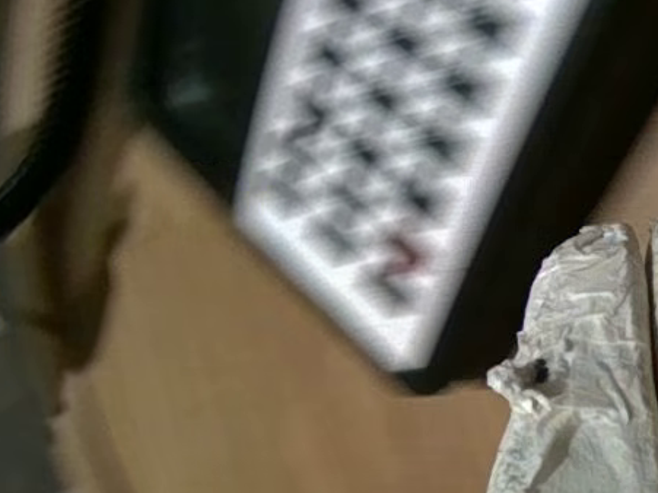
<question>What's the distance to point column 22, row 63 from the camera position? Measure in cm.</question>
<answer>41.6 centimetres.</answer>
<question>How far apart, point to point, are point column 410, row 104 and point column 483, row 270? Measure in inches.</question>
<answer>1.7 inches.</answer>
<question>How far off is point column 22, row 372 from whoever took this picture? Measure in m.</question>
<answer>0.689 metres.</answer>
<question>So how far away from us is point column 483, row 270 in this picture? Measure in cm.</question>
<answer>22.7 centimetres.</answer>
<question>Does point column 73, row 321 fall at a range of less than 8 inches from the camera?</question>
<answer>No.</answer>
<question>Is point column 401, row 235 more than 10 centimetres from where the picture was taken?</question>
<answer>Yes.</answer>
